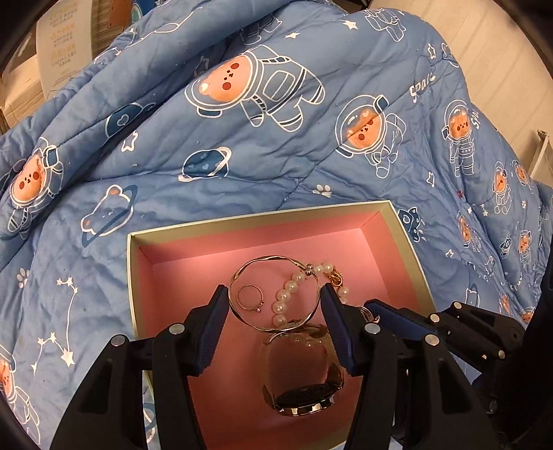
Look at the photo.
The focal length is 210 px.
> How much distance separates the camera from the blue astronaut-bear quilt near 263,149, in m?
0.178
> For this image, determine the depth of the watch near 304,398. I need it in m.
0.093
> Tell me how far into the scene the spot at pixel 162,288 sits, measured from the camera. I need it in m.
0.129
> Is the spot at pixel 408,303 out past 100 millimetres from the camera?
Yes
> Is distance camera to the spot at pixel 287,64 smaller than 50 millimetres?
No
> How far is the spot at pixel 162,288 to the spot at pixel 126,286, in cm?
2.8
